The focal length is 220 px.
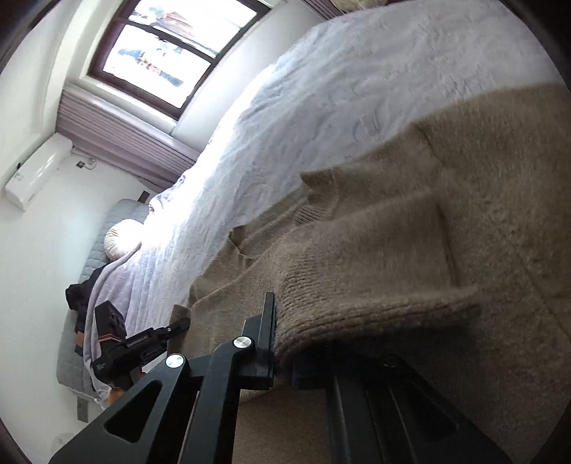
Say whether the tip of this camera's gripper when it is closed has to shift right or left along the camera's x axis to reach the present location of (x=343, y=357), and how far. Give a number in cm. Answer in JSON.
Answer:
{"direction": "right", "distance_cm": 2.1}

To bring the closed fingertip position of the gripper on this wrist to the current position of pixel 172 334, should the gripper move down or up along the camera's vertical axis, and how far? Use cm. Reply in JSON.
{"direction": "down", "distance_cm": 9.7}

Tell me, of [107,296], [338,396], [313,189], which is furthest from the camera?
[107,296]

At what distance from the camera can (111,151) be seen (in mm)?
1535

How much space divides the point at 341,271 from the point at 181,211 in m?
0.85

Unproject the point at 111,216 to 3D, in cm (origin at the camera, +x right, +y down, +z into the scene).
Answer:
(-137.6, -21.5, 139.8)

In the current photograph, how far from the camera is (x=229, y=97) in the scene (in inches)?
56.23

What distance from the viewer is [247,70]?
1.26m

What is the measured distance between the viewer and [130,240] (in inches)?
46.99

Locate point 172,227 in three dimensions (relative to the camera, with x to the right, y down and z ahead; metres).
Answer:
(-0.476, -0.069, 0.885)

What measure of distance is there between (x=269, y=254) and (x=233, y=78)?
1727 mm

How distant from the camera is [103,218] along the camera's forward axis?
4.810ft

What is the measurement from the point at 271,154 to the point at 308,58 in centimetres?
42.5

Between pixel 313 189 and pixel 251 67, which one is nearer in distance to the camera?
pixel 313 189

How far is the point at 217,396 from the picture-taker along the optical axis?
0.163ft

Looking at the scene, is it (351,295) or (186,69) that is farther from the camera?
(186,69)

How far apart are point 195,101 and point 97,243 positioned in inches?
52.69

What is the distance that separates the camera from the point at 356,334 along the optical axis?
6.7 centimetres

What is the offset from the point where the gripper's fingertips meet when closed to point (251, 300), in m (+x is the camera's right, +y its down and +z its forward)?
(-0.026, 0.012, 0.049)

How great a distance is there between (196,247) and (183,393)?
0.38 m

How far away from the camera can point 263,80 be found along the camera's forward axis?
0.76m

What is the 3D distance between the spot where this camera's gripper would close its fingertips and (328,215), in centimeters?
6.7

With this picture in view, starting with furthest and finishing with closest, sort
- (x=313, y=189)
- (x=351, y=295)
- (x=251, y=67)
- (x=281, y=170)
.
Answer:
(x=251, y=67) → (x=281, y=170) → (x=313, y=189) → (x=351, y=295)

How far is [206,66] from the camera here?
133.6 centimetres

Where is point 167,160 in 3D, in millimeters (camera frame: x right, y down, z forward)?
(-1049, -762, 1742)

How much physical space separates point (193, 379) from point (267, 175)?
23.9 cm

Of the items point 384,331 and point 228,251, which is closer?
point 384,331
